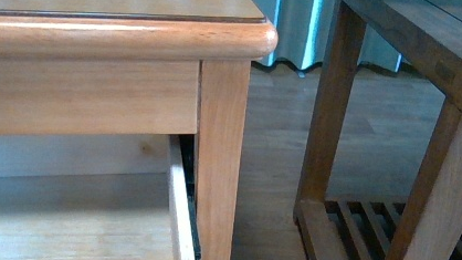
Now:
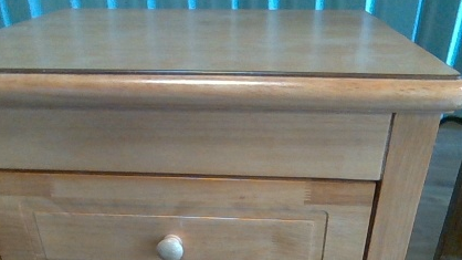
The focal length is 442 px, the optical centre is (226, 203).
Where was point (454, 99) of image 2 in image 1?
[258, 44]
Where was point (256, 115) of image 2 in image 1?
[44, 64]
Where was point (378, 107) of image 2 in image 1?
[180, 54]
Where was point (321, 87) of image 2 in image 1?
[111, 31]
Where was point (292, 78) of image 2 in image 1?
[77, 19]
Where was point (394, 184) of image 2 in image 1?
[212, 136]
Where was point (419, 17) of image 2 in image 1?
out of view
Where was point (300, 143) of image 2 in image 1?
[102, 95]
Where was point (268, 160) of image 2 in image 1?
[69, 116]
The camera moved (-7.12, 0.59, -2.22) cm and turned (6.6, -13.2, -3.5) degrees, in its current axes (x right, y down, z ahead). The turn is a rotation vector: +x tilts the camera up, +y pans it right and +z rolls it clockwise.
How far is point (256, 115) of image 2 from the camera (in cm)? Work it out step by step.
Match in image 1: (44, 64)
Lens distortion: small
Corrected for the turn = (44, 64) rotated by (-6.6, 13.2, 3.5) degrees = (164, 118)
Shift in x = 164 - 256 = -92 px
Pixels from centre = 164 - 226 = -62 px
Depth = (focal length * move right - pixels from centre * move ahead) / shift = (442 * (-7.12) - (-62) * (-2.22)) / (-92) = (-3147.04 - 137.64) / (-92) = -3284.68 / (-92) = 35.7 cm
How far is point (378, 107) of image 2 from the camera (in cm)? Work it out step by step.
Match in image 1: (180, 54)
Lens distortion: small
Corrected for the turn = (180, 54) rotated by (-6.6, 13.2, 3.5) degrees = (290, 109)
Shift in x = 290 - 378 = -88 px
Pixels from centre = 290 - 226 = 64 px
Depth = (focal length * move right - pixels from centre * move ahead) / shift = (442 * (-7.12) - 64 * (-2.22)) / (-88) = (-3147.04 - (-142.08)) / (-88) = -3004.96 / (-88) = 34.1 cm
